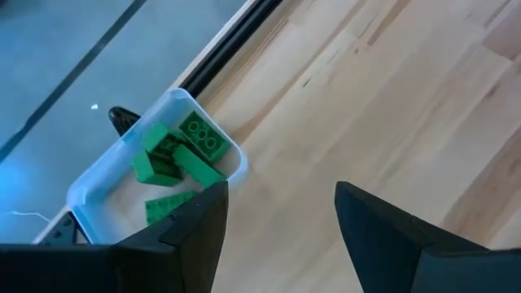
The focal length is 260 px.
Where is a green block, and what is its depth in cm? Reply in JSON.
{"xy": [210, 143], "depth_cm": 32.6}
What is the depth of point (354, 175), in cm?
30.0
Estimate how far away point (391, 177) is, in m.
0.292
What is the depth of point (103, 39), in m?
1.606
